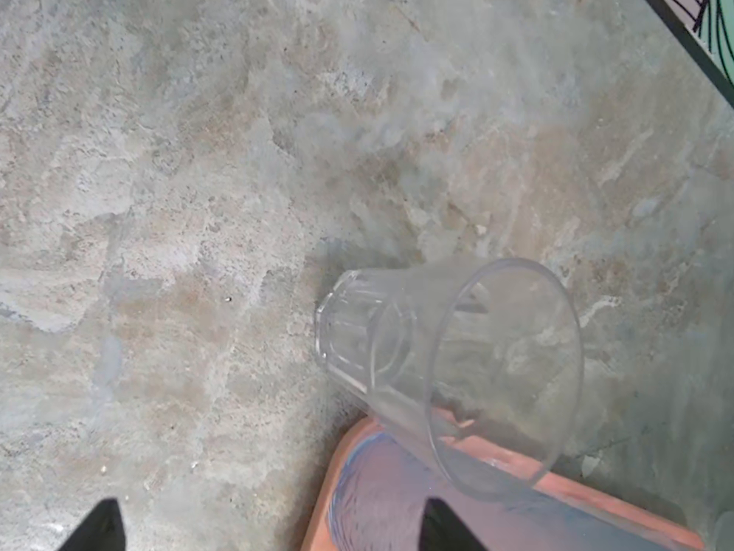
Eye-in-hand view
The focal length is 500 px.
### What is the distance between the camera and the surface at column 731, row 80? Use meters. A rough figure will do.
About 0.51 m.

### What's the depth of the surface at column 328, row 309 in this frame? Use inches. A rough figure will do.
About 10 in.

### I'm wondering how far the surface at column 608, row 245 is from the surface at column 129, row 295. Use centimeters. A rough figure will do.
About 33 cm.

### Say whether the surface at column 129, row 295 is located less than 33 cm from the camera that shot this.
Yes.

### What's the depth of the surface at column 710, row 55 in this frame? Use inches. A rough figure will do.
About 19 in.

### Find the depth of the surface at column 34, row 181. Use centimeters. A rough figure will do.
About 17 cm.

